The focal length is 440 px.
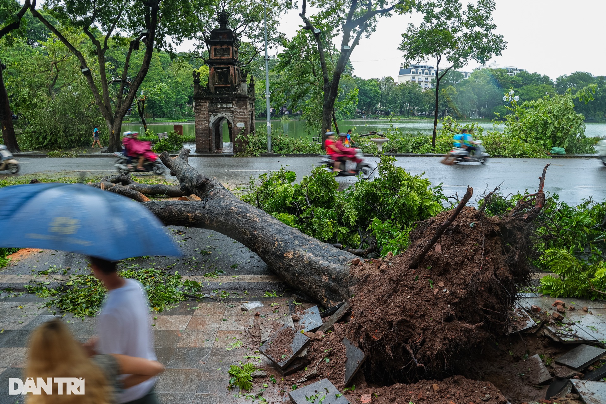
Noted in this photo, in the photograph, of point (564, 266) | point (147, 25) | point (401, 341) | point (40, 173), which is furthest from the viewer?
point (147, 25)

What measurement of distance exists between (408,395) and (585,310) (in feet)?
10.5

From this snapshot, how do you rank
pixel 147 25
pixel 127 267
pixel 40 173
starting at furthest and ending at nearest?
pixel 147 25
pixel 40 173
pixel 127 267

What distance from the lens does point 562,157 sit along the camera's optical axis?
78.0 ft

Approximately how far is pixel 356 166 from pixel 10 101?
33.6 m

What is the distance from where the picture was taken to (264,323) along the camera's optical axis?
5281 mm

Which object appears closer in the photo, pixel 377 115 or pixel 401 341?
pixel 401 341

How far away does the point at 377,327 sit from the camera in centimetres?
408

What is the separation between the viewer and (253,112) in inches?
1252

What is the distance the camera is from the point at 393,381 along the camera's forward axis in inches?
163

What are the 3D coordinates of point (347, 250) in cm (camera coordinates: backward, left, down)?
(-737, -74, 82)

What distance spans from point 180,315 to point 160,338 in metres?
0.62

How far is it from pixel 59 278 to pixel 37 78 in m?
37.9

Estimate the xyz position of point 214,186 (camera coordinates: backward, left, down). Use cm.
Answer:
(-809, 164, -28)

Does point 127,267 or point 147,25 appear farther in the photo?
point 147,25

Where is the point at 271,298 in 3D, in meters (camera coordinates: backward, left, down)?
(-6.15, 0.45, 1.36)

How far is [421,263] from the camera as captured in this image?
4336mm

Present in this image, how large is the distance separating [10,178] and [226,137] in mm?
49506

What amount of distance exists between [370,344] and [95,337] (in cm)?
243

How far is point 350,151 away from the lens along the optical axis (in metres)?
15.5

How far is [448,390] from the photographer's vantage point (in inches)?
144

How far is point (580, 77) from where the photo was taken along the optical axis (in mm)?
31250

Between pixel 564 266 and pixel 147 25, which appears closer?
pixel 564 266
